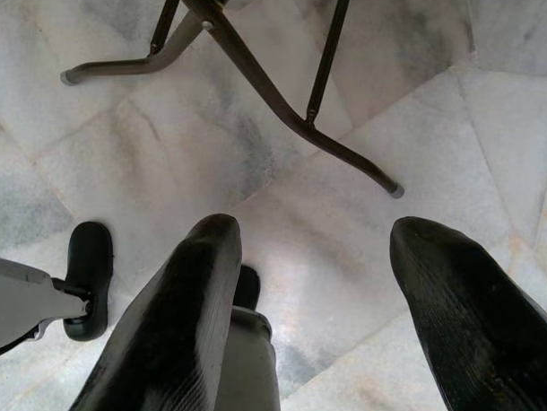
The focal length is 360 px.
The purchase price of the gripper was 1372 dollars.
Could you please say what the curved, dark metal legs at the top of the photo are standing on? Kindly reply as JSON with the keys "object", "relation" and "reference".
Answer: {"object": "curved dark metal legs", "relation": "on", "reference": "pale marble floor"}
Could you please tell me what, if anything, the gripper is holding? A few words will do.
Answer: Nothing
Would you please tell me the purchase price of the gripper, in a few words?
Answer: 1372 dollars
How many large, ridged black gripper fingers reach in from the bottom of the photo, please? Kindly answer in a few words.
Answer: Two fingers
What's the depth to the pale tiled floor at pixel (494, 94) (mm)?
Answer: 682 mm
